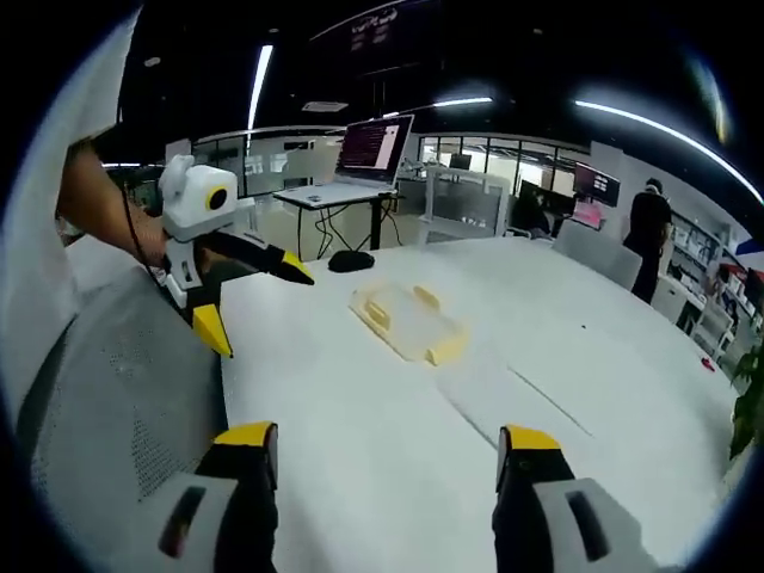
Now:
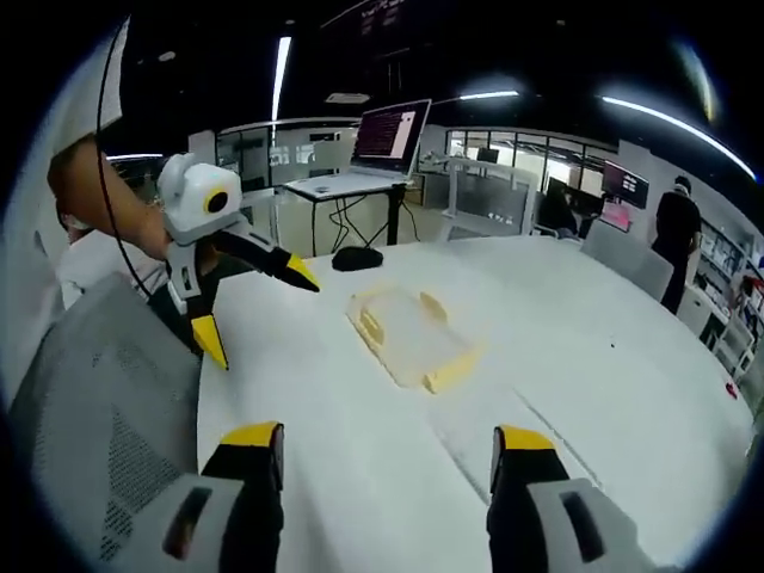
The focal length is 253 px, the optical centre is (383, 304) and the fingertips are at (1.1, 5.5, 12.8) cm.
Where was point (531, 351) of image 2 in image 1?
[516, 333]
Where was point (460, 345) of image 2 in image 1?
[454, 328]
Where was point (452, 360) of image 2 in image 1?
[449, 340]
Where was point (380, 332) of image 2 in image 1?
[386, 319]
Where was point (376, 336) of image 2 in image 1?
[382, 322]
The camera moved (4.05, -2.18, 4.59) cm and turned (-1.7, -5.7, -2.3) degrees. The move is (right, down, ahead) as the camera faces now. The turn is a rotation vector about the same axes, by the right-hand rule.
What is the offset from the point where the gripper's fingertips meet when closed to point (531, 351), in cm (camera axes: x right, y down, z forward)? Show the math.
Match in image 1: (516, 333)
Lens distortion: too large to triangulate
Estimated depth ≈ 29.4 cm
Right of the camera ≈ 20.0 cm
Down from the camera ≈ 6.3 cm
Offset = (right, down, depth) − fingertips = (20.0, 6.3, 29.4) − (1.1, 5.5, 12.8) = (18.9, 0.8, 16.6) cm
Is that point where the fingertips would close? no
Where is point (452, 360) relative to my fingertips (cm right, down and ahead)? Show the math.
Match in image 1: (449, 340)
Lens distortion: too large to triangulate
Estimated depth ≈ 28.0 cm
Right of the camera ≈ 8.1 cm
Down from the camera ≈ 6.5 cm
Offset = (right, down, depth) − fingertips = (8.1, 6.5, 28.0) − (1.1, 5.5, 12.8) = (7.0, 1.0, 15.2) cm
Is that point where the fingertips would close? no
